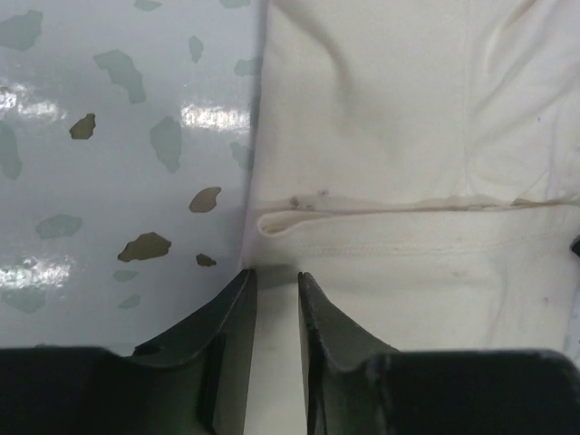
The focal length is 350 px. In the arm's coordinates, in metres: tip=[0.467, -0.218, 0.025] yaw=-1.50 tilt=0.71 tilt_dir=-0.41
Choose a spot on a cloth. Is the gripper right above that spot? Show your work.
Cloth: at (415, 183)
Going straight down, the gripper lands at: (267, 269)
Offset right in the image ≈ 0.075 m
Offset up in the image ≈ 0.036 m
Image right, in the arm's axes = (cos(yaw), sin(yaw)) = (cos(-1.50), sin(-1.50)) = (0.071, -0.997)
Image up, in the arm's axes = (-sin(yaw), cos(yaw)) = (0.997, 0.071)
Move = offset right · image right + offset up · image up = 0.075 · (0.071, -0.997) + 0.036 · (0.997, 0.071) = (0.041, -0.072) m
Goal = tip + move = (0.467, -0.218) + (0.041, -0.072) = (0.508, -0.290) m
Distance to move = √(0.041² + (-0.072)²) = 0.083 m
Lined up (within 0.02 m)? 0.083 ≥ 0.02, so no
